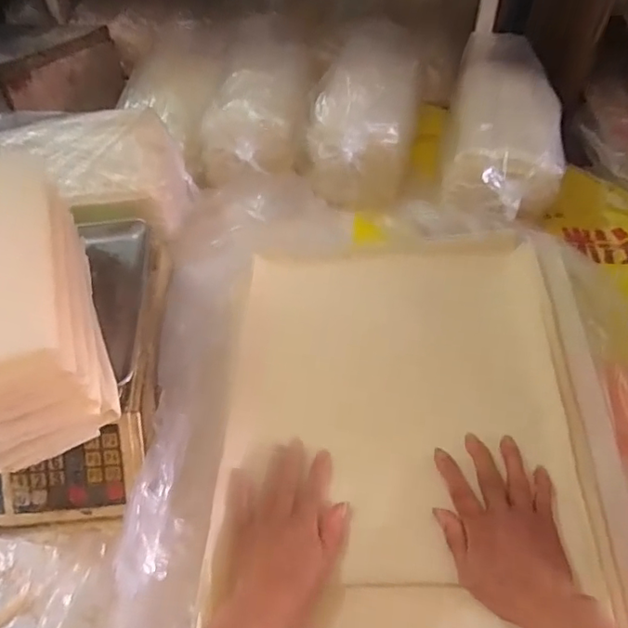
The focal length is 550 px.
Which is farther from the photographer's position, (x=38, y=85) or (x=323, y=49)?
(x=323, y=49)

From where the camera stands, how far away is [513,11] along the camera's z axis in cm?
121.4

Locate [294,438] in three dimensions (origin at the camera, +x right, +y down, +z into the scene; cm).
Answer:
(-2.1, 12.7, 55.1)

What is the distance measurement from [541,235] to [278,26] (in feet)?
1.885

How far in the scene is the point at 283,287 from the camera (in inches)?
26.58

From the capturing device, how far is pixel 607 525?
488 millimetres

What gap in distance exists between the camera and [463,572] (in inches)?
18.08

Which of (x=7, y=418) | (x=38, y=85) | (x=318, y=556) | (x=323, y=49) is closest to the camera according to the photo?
(x=7, y=418)

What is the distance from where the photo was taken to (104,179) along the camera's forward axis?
0.666 m

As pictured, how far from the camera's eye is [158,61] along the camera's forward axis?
82.7 centimetres

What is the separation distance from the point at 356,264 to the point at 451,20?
25.13 inches

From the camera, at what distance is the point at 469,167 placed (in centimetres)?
68.7

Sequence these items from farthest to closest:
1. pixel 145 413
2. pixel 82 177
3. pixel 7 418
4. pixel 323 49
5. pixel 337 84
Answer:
pixel 323 49 > pixel 337 84 > pixel 82 177 > pixel 145 413 > pixel 7 418

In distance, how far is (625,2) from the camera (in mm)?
831

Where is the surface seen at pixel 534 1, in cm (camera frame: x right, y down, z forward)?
(49.2, -69.9, 126.0)

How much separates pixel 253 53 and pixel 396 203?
0.335 m

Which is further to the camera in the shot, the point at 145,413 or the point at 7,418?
the point at 145,413

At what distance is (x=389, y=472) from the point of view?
1.726ft

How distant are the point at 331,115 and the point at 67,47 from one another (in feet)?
1.495

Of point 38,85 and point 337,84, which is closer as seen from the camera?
point 337,84

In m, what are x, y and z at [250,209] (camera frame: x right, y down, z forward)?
(-0.084, -0.137, 0.719)

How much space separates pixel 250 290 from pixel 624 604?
1.564ft

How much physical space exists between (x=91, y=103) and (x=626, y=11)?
0.841 m
